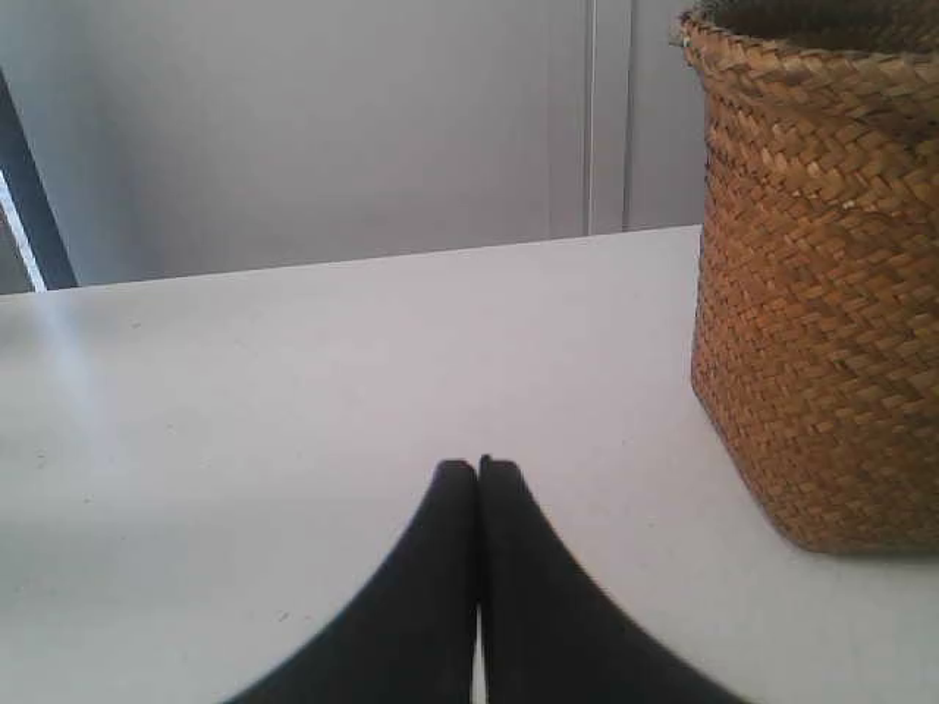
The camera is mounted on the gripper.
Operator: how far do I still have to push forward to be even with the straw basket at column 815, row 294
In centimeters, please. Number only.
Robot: 17.0
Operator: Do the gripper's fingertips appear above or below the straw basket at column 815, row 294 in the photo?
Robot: below
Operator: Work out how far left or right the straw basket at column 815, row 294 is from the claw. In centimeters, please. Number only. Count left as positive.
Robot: -13.5
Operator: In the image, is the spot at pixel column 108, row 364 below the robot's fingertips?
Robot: no
